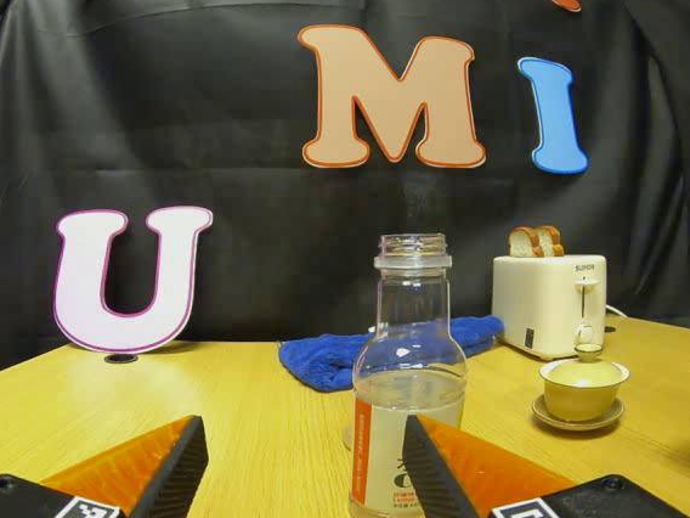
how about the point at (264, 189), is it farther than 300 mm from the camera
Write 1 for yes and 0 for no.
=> 1
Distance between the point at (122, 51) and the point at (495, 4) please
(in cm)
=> 81.2
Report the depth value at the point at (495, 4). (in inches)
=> 26.0
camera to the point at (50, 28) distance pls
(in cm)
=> 51.4
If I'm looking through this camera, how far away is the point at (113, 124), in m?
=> 0.570
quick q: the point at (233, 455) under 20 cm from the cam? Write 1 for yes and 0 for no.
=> 0
